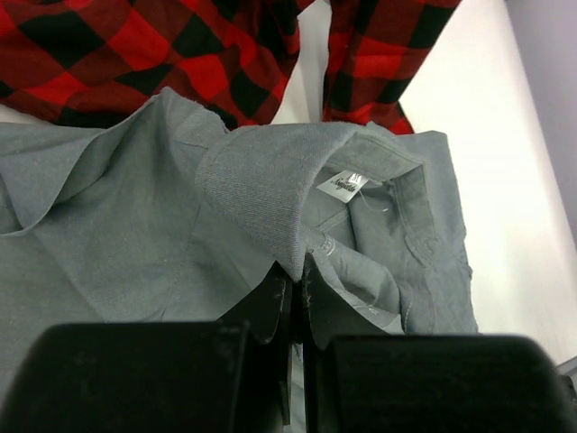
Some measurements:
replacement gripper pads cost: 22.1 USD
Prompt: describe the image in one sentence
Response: A black gripper is pinching a fold of a grey garment on a white surface, with red-and-black checked fabric lying at the top.

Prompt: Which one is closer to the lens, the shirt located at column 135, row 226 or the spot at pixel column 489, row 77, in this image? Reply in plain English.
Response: That's the shirt located at column 135, row 226.

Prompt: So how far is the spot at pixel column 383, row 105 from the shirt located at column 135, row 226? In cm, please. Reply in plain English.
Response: It comes to 26 centimetres.

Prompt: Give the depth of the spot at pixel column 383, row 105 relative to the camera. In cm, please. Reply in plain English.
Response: Estimated at 36 centimetres.

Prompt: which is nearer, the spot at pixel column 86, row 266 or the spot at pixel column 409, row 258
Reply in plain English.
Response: Should be the spot at pixel column 86, row 266.

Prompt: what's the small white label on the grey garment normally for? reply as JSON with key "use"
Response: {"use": "showing brand, size or care info"}

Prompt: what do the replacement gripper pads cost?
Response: 22.1 USD

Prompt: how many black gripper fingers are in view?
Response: two

